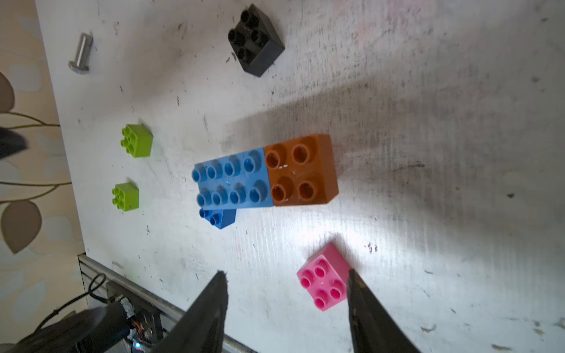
How much more must the gripper move forward for its fingers to be level with the pink brick seen at column 324, row 272?
1) 3 centimeters 2) 2 centimeters 3) 9 centimeters 4) 5 centimeters
1)
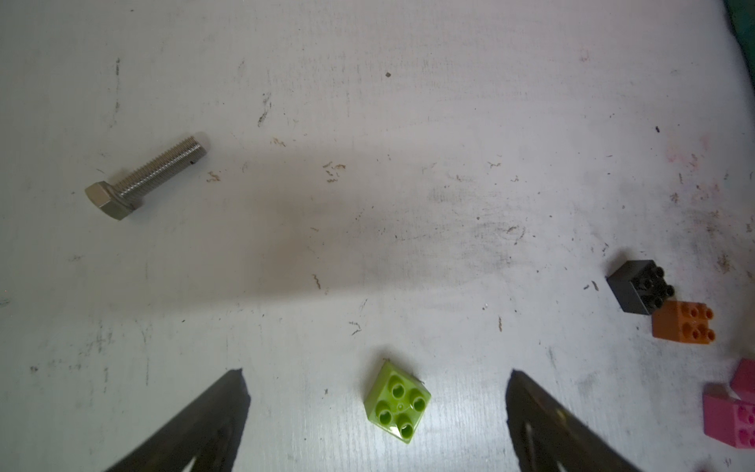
How much more must the gripper move forward for its fingers to be level with the orange brick seen at column 680, row 318?
1) 3 centimeters 2) 1 centimeter 3) 10 centimeters 4) 5 centimeters
3)
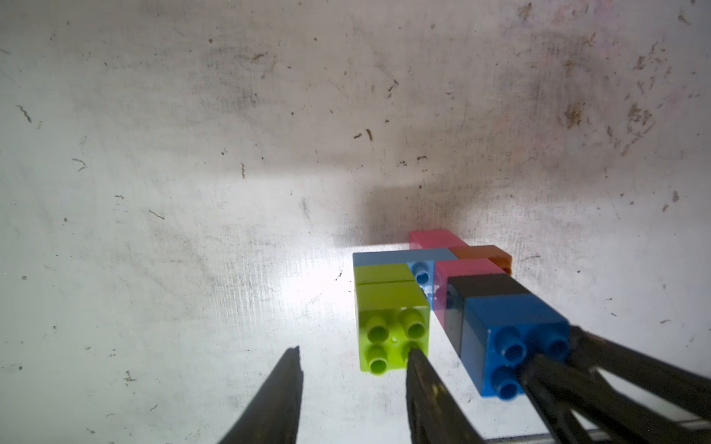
How much more must the gripper move forward for its fingers to be level with the lime green brick seen at column 391, row 306? Roughly is fine.
2 centimeters
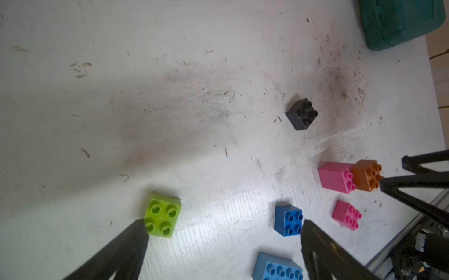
How much more must the gripper move forward for its fingers to be level with the lime green brick seen at column 164, row 207?
1) 5 centimeters 2) 9 centimeters 3) 3 centimeters 4) 17 centimeters
1)
